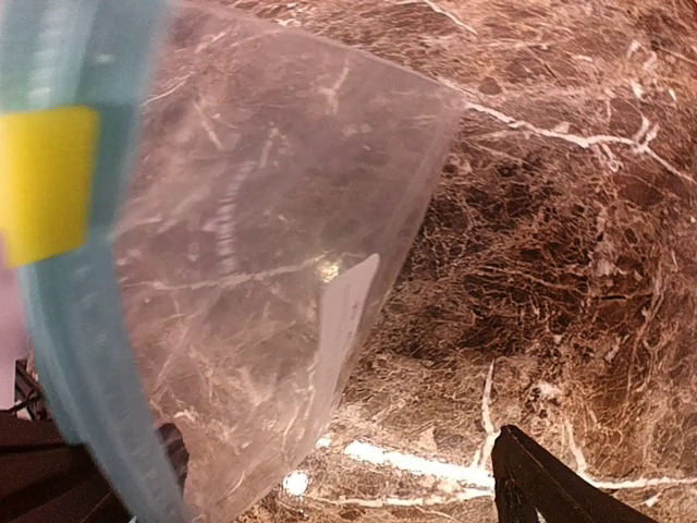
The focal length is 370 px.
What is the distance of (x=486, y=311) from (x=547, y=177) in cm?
9.4

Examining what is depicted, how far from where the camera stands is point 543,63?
0.715 feet

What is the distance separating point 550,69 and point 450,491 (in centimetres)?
29.6

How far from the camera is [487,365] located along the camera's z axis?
204 mm

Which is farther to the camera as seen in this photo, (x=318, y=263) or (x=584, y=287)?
(x=318, y=263)

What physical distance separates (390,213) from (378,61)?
132 mm

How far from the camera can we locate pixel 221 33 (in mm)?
335

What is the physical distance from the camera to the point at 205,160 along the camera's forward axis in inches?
11.46

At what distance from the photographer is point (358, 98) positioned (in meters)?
0.269

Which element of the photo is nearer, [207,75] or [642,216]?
[642,216]

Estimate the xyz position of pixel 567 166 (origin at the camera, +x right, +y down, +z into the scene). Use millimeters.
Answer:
(147, -62, 203)

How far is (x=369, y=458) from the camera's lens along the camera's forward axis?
220 millimetres

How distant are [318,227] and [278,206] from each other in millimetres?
37

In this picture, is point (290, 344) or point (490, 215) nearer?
point (490, 215)

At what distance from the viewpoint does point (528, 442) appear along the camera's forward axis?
0.079 metres

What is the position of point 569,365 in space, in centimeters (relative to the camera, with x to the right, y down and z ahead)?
(13.5, 6.1, 18.5)

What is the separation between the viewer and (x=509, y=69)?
227 mm
